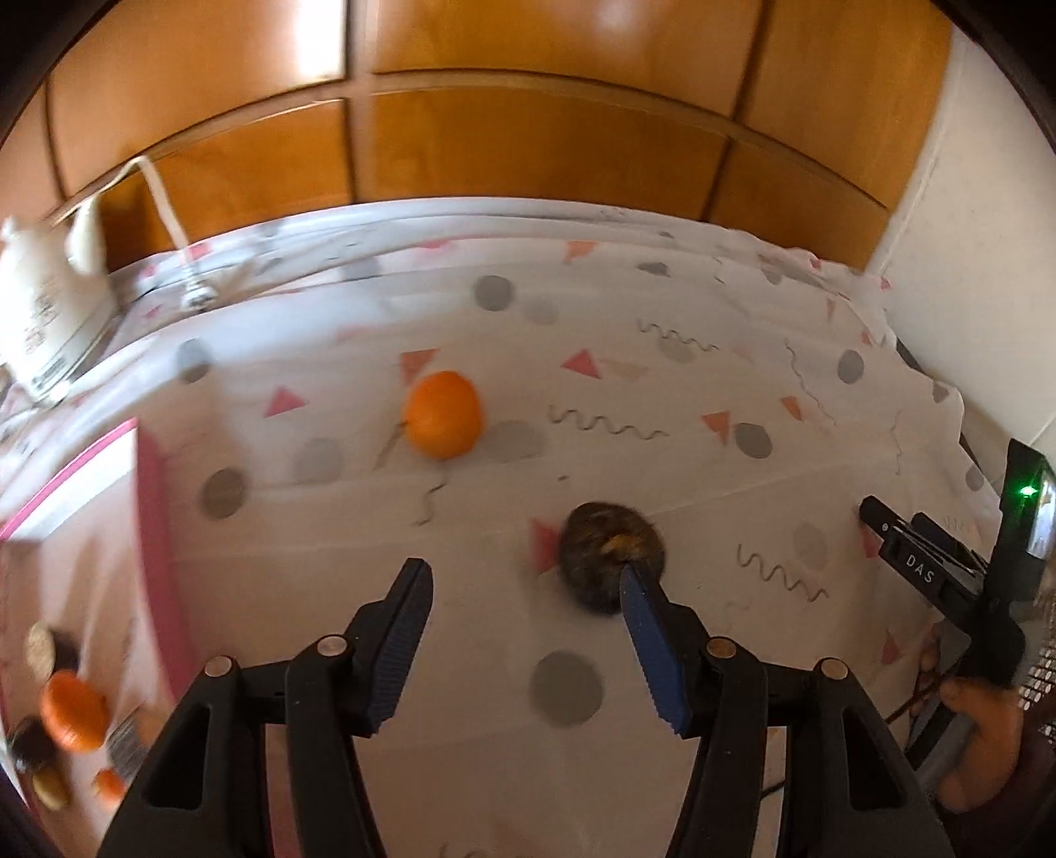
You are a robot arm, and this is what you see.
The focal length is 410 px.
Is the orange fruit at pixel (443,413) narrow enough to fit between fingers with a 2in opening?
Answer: yes
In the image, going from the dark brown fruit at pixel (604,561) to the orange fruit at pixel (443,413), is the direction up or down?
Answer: up
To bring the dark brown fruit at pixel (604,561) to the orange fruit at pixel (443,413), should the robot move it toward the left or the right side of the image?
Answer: left
